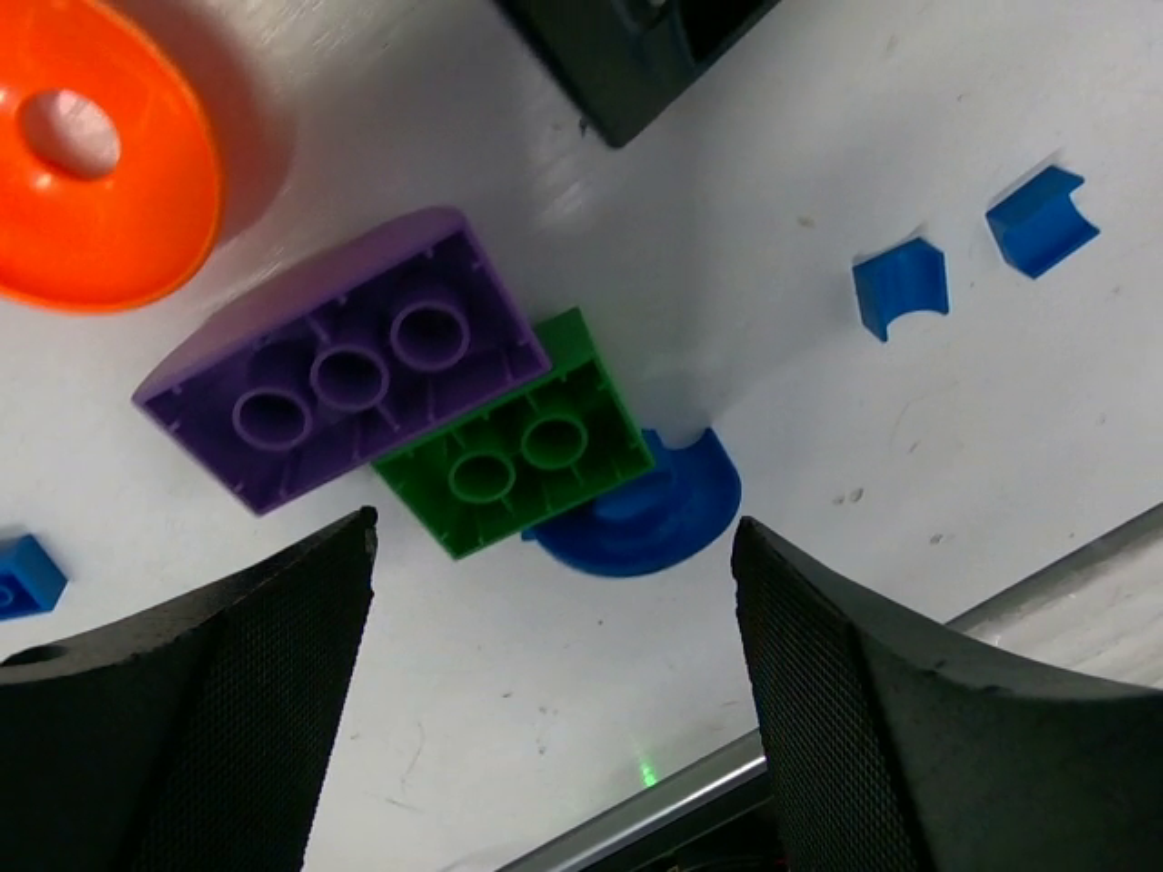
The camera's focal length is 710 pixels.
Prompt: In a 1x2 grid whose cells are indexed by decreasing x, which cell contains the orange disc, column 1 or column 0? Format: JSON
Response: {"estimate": "column 1"}

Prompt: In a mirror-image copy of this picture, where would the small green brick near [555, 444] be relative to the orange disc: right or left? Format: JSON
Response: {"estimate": "left"}

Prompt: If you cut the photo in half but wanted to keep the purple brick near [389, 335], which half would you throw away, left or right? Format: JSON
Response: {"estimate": "right"}

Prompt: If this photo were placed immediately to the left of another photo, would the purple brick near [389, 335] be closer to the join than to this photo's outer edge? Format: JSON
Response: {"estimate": "no"}

